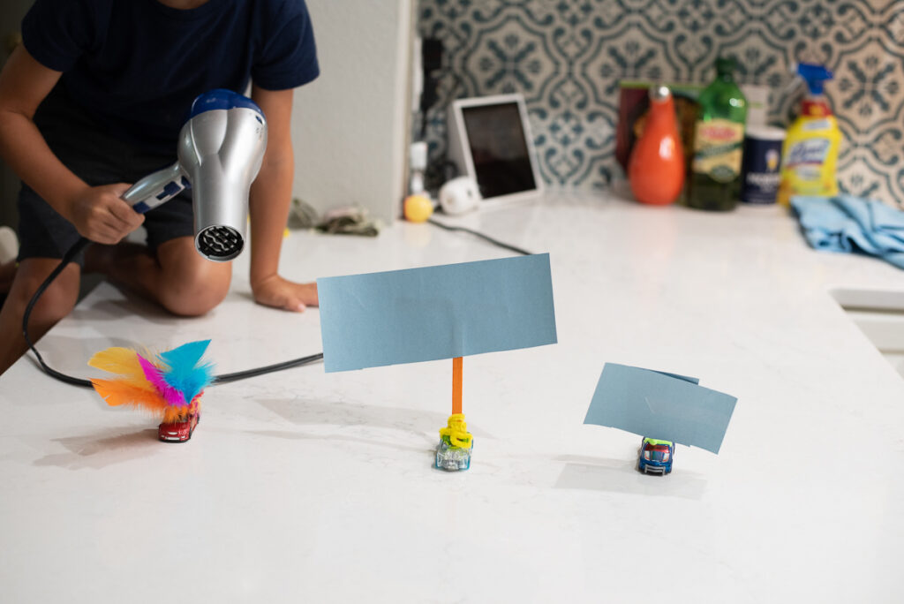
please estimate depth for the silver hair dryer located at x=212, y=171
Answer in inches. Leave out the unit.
58.8
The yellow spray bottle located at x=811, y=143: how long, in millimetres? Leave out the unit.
236
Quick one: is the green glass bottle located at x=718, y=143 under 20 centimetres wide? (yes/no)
yes
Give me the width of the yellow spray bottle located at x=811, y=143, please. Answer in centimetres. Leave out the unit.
9.9
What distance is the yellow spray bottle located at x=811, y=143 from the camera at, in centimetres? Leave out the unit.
241.2
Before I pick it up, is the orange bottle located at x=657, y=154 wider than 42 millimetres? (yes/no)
yes
